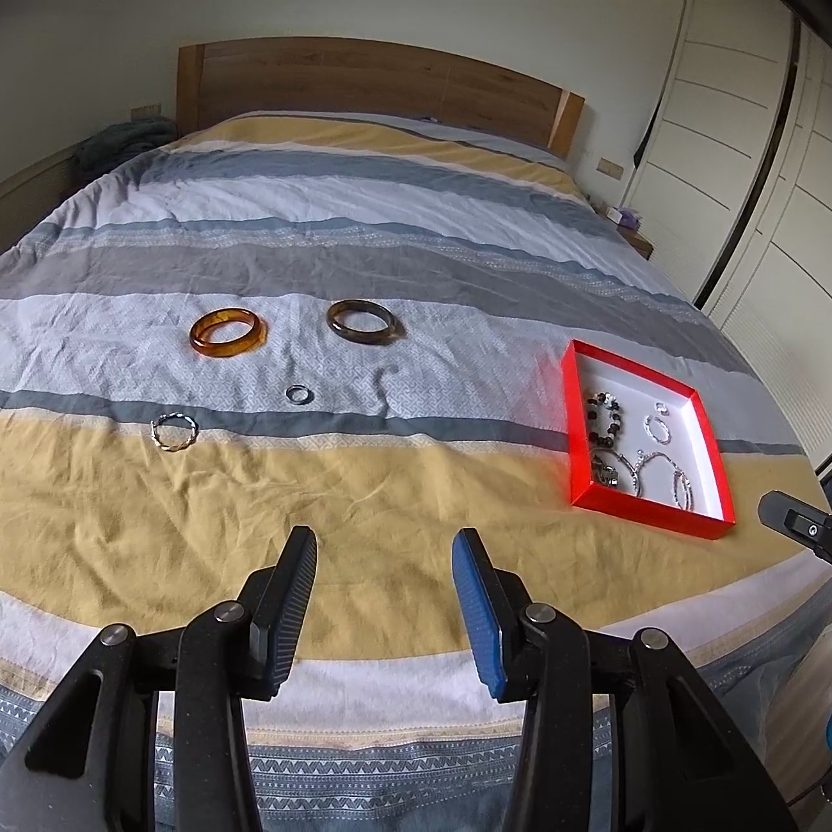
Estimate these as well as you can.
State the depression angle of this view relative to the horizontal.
46 deg
